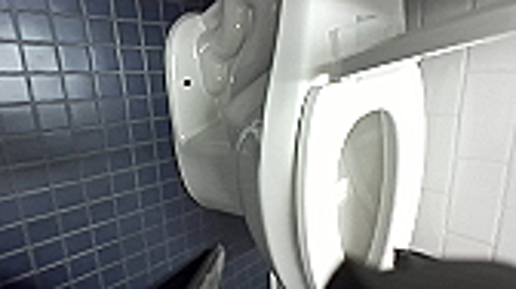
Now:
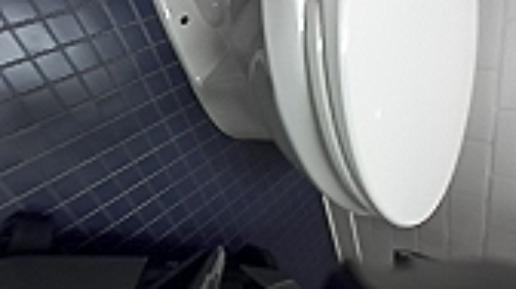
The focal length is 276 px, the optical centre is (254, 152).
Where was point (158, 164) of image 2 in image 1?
[112, 212]
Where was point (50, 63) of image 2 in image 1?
[44, 83]
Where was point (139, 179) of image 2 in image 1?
[85, 225]
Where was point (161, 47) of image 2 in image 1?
[157, 100]
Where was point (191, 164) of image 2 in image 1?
[148, 220]
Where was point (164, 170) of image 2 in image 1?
[115, 221]
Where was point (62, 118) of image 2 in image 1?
[31, 138]
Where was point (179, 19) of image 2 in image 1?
[183, 81]
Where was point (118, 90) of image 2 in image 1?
[100, 127]
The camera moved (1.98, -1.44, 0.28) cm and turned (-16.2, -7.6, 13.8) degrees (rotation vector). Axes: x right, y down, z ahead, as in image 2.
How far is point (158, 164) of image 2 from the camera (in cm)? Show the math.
In image 1: (112, 212)
Lens distortion: small
With the camera's turn undone = (112, 212) rotated by (16.2, 7.6, -13.8) degrees = (167, 158)
Shift in x = 167 - 158 = 9 px, too small to triangulate
Depth by eye: about 62.8 cm
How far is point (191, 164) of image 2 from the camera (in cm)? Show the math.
In image 1: (148, 220)
Lens distortion: small
With the camera's turn undone = (148, 220) rotated by (16.2, 7.6, -13.8) degrees = (200, 157)
Shift in x = 200 - 191 = 9 px, too small to triangulate
Depth by eye: about 68.1 cm
